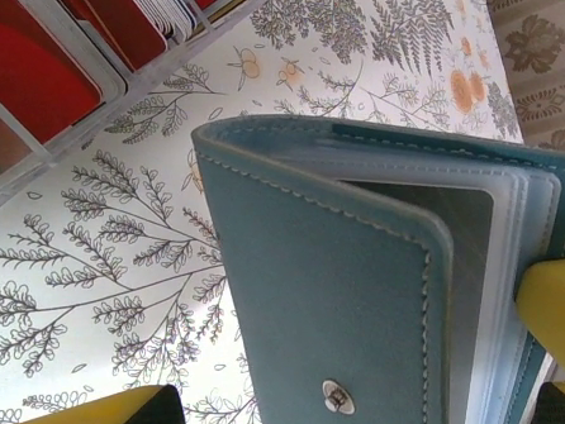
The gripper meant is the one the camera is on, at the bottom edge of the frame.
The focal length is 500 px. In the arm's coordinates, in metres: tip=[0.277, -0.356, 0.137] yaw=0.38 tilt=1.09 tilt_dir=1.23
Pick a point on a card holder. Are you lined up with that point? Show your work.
Card holder: at (340, 268)
Spot straight below the gripper: (358, 406)
Error right in the picture ≈ -0.011 m
Error up in the picture ≈ 0.025 m
Picture right, in the arm's axes = (cos(yaw), sin(yaw)) = (cos(0.38), sin(0.38)) = (0.929, 0.371)
Picture up, in the arm's axes = (-sin(yaw), cos(yaw)) = (-0.371, 0.929)
Move = error right * picture right + error up * picture up = -0.011 * (0.929, 0.371) + 0.025 * (-0.371, 0.929) = (-0.019, 0.019) m
Goal = tip + move = (0.277, -0.356) + (-0.019, 0.019) = (0.258, -0.337) m
Distance to move = sqrt((-0.019)^2 + 0.019^2) = 0.027 m
Lined up (within 0.02 m)? 0.027 >= 0.02, so no
